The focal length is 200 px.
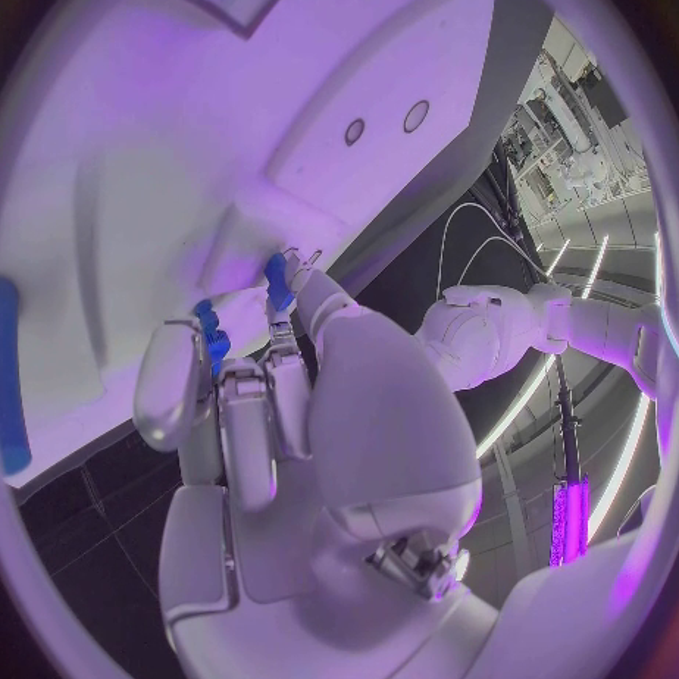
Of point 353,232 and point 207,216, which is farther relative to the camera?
point 353,232

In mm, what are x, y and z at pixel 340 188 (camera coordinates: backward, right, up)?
(-113, 1, 77)

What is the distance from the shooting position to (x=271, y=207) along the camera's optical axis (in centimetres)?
9.2

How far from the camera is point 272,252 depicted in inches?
4.71

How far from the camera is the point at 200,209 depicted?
2.48 inches

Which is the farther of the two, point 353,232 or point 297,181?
point 353,232

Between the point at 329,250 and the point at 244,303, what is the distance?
0.296 ft

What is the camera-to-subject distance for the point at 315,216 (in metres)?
0.125

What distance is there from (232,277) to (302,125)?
79mm

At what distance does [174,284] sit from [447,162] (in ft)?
0.977

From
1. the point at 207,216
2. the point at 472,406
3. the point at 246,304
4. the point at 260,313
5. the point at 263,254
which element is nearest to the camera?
the point at 207,216

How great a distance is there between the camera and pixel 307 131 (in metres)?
0.064

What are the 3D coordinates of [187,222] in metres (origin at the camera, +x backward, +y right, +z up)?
(-0.062, -0.063, 0.039)

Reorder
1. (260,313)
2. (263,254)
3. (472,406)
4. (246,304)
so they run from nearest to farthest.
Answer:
(263,254), (246,304), (260,313), (472,406)

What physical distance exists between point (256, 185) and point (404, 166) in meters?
0.130

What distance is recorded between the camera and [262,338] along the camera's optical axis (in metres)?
0.292

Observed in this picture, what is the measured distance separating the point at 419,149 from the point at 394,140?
4.8cm

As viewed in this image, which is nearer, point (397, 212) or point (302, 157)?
point (302, 157)

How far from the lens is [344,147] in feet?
0.275

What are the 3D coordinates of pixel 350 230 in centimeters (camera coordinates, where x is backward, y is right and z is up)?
(-18.6, 1.2, 8.7)

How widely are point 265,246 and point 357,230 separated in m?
0.122

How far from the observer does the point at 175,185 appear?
4.7 centimetres

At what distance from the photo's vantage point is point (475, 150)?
0.217m
